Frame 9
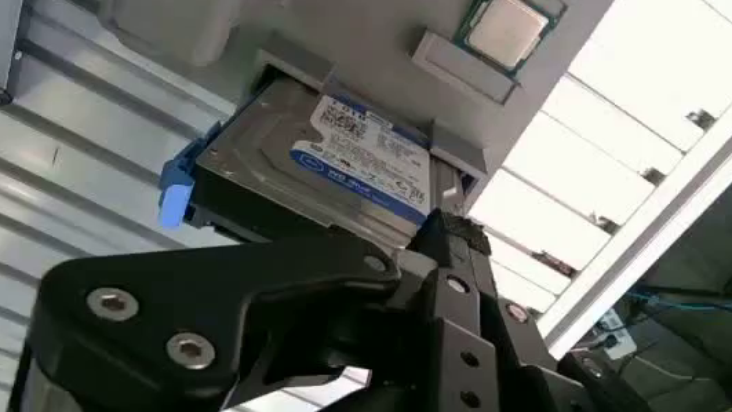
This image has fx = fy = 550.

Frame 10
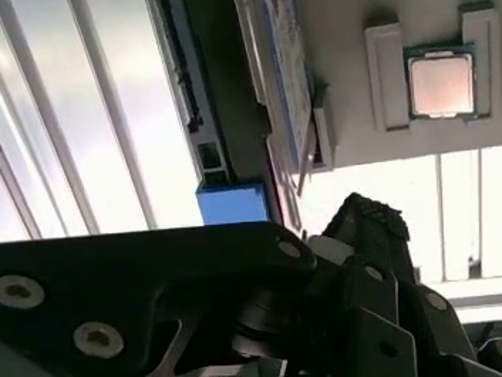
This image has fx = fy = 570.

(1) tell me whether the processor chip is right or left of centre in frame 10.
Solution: Right.
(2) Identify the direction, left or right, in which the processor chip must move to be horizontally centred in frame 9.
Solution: Left.
